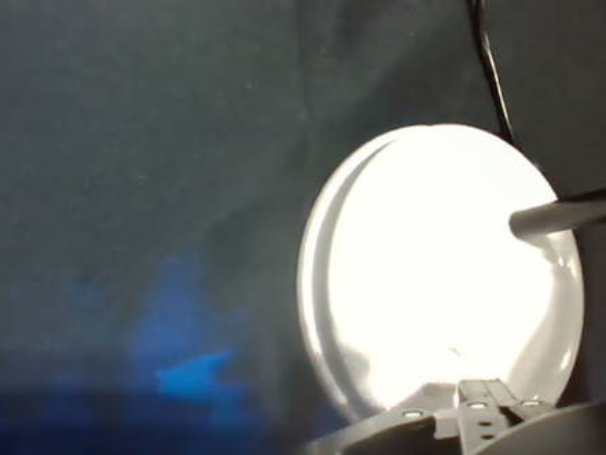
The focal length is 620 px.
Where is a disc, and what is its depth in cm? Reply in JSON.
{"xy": [441, 301], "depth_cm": 24.4}
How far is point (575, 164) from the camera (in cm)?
33.9
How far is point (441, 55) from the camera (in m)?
0.290
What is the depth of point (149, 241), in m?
0.206
